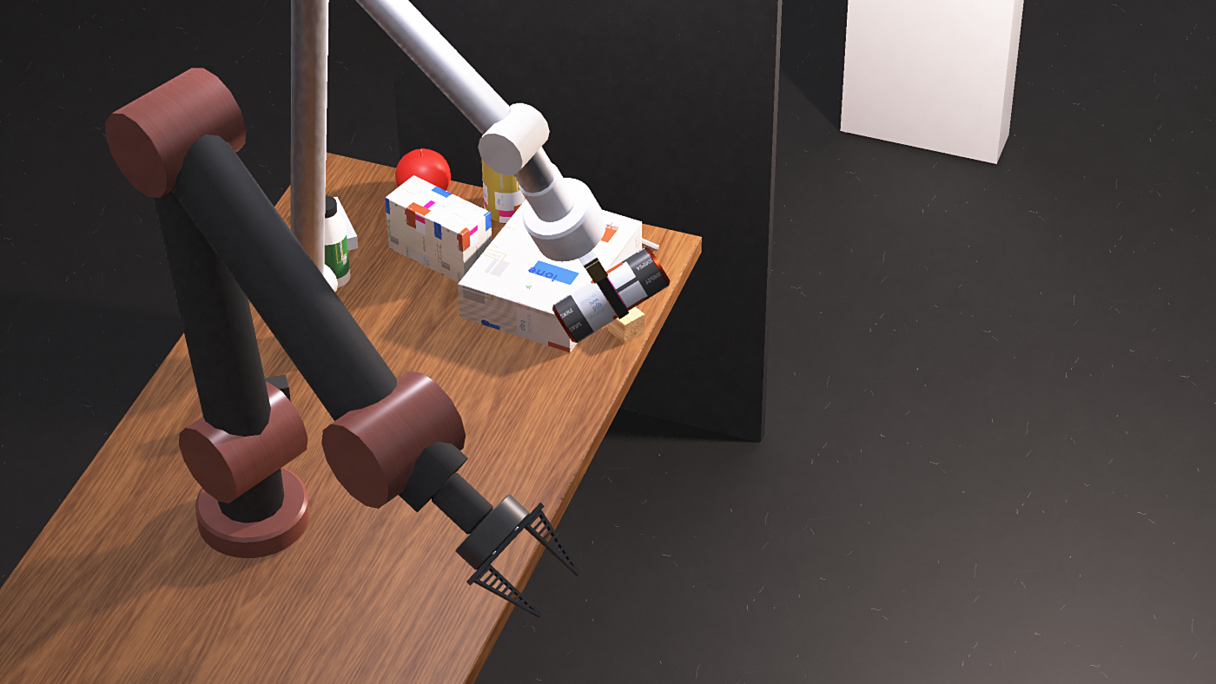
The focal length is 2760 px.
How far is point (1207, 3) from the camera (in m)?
5.199
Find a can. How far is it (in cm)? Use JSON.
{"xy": [595, 306], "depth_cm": 318.7}
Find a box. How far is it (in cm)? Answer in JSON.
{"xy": [436, 227], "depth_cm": 359.5}
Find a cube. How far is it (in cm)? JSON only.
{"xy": [628, 325], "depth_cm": 352.5}
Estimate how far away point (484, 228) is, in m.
3.608
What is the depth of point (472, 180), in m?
4.183
